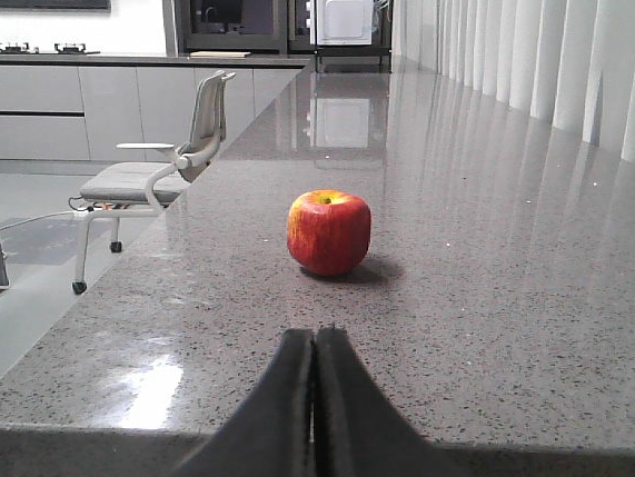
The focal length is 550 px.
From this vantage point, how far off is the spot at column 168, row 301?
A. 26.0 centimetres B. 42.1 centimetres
B. 42.1 centimetres
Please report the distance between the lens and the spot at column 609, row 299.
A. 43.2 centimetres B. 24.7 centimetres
A. 43.2 centimetres
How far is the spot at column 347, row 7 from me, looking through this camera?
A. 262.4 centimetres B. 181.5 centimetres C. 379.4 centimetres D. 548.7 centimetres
A. 262.4 centimetres
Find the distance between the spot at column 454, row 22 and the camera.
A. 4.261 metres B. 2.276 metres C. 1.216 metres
B. 2.276 metres
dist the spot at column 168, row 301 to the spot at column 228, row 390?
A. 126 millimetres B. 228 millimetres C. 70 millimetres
A. 126 millimetres
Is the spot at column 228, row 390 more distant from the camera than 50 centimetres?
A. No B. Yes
A. No
